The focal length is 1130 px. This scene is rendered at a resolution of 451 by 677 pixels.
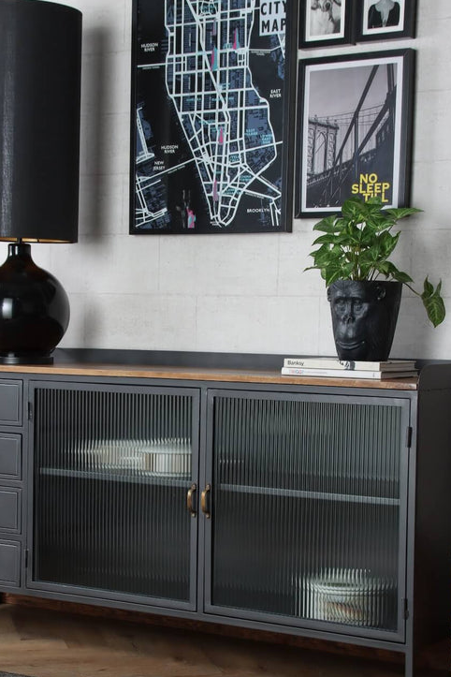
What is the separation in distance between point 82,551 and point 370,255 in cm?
119

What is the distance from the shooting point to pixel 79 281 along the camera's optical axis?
3.88 metres

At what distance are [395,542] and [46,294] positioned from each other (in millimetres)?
1396

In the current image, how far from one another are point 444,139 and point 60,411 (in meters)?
1.36

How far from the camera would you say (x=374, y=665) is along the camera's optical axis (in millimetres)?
3213

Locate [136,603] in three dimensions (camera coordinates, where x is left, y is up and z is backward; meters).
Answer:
(0.25, -0.75, -3.19)

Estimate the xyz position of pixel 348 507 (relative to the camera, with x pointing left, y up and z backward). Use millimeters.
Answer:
(-317, -434, -2909)

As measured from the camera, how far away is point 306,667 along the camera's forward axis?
318 centimetres

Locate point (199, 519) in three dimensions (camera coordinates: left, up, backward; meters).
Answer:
(0.07, -0.50, -3.09)

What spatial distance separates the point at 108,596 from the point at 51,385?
2.09ft

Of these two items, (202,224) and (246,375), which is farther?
(202,224)

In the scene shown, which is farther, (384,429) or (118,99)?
(118,99)

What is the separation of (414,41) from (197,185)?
0.80 m

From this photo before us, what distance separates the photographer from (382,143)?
3335 mm

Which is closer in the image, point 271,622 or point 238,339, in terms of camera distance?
point 271,622

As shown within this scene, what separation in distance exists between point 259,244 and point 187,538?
3.20 feet

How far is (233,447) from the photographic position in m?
3.06

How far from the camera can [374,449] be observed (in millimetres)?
2868

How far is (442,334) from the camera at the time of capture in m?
3.25

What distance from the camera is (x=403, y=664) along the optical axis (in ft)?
10.5

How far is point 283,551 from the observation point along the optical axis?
3.00m
